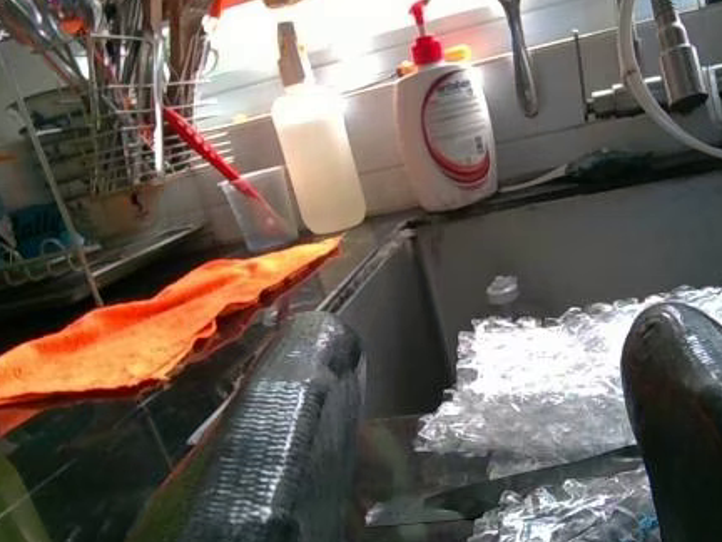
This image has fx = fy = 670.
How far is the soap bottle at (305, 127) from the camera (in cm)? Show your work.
Real size ≈ 6.7 cm
Edges: (277, 134), (343, 119)
Size in pixels = sqrt((343 - 277)^2 + (134 - 119)^2) = 68 px
Depth = focal length * real size / size in pixels = 670 * 6.7 / 68 = 66.0 cm
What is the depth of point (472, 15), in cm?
68.3
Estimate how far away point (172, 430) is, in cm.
29.9
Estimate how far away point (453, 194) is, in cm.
63.8
